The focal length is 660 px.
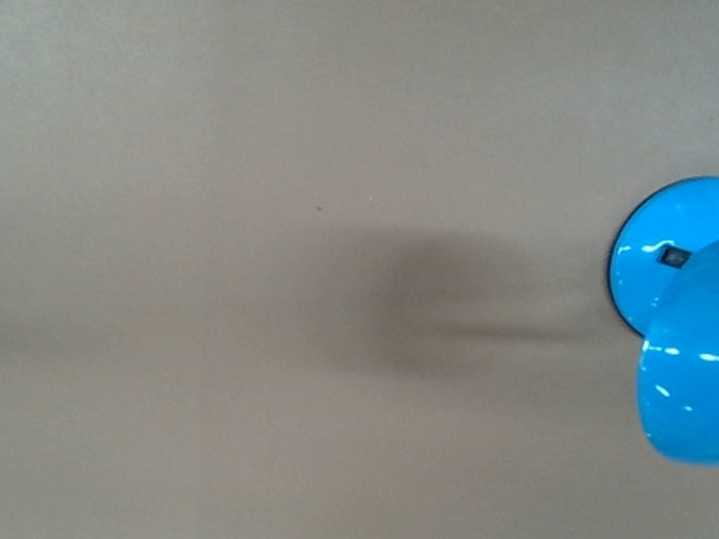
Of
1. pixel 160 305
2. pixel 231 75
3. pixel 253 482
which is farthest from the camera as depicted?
pixel 253 482

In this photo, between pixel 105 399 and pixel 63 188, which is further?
pixel 105 399

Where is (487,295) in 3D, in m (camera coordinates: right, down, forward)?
(0.106, 0.023, 0.554)

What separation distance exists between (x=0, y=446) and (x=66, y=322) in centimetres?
13.6

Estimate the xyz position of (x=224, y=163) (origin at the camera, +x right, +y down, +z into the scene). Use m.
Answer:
(-0.106, -0.083, 0.518)

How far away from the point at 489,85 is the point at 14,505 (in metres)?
0.549

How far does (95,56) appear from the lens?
0.496 meters

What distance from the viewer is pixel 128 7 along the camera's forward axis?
49.1cm

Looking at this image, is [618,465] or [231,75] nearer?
[231,75]

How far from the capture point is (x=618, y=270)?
0.551m

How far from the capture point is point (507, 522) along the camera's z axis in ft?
1.965

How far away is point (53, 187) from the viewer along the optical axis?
0.513 metres

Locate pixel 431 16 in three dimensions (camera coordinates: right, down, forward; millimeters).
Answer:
(53, -187, 507)

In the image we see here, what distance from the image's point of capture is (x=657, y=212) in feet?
1.782

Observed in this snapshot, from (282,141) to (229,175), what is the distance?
0.161 feet

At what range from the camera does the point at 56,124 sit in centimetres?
50.4

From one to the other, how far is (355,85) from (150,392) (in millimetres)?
306

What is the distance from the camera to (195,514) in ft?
1.900

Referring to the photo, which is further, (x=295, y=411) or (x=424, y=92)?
(x=295, y=411)

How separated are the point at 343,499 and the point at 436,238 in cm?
25.0

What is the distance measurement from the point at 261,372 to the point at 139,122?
8.82 inches

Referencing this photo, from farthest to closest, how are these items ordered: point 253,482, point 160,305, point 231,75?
point 253,482 → point 160,305 → point 231,75

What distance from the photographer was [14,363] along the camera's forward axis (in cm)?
54.0
